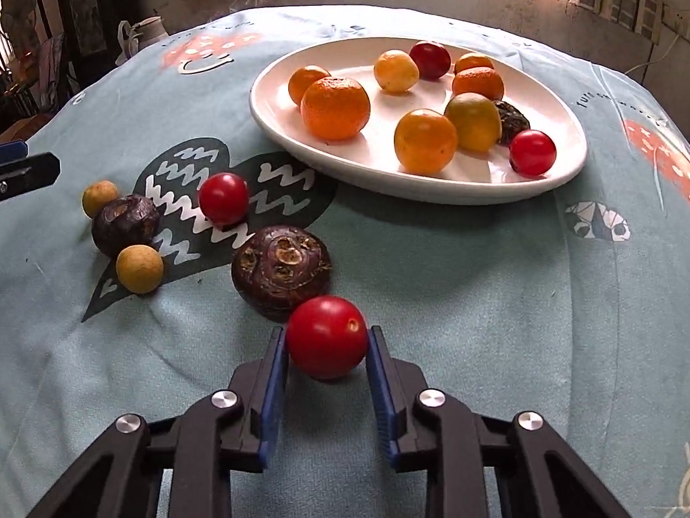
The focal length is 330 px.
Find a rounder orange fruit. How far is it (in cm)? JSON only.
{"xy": [335, 105], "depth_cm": 18.8}
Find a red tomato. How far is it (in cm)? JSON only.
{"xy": [326, 330], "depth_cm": 11.1}
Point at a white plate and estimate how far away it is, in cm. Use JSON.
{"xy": [445, 187], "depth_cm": 13.9}
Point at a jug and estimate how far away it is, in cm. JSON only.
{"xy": [133, 37], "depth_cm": 73.2}
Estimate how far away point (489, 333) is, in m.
0.121
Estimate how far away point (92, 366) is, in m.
0.129
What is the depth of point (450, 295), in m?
0.139
